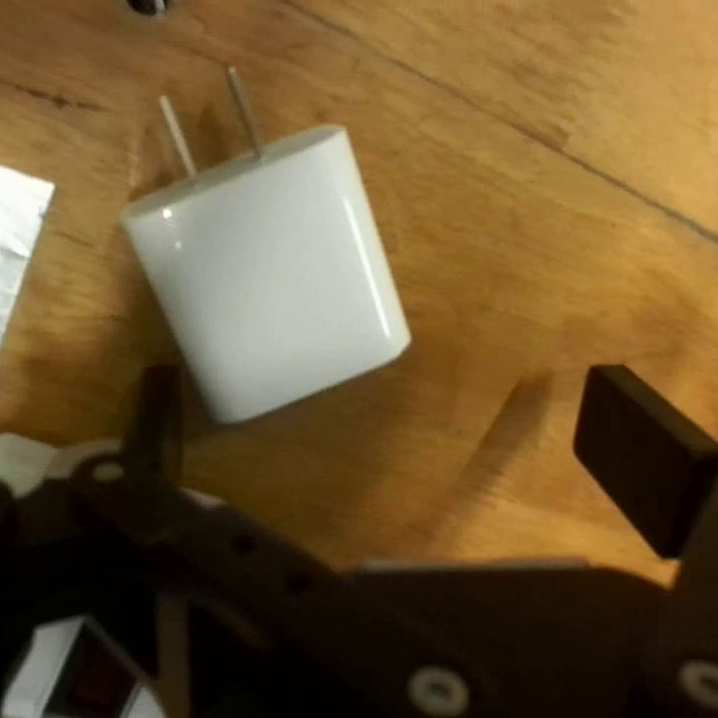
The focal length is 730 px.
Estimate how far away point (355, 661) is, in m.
0.070
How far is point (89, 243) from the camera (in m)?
0.150
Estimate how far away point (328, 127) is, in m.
0.143
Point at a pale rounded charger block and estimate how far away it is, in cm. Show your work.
Location: (252, 235)
Opposite edges: (169, 320), (377, 233)
Size in pixels = √((377 - 169)² + (320 - 233)²) = 225 px
Actual size ≈ 4.2 cm
Distance = focal length × actual size / size in pixels = 730 × 4.2 / 225 = 13.6 cm
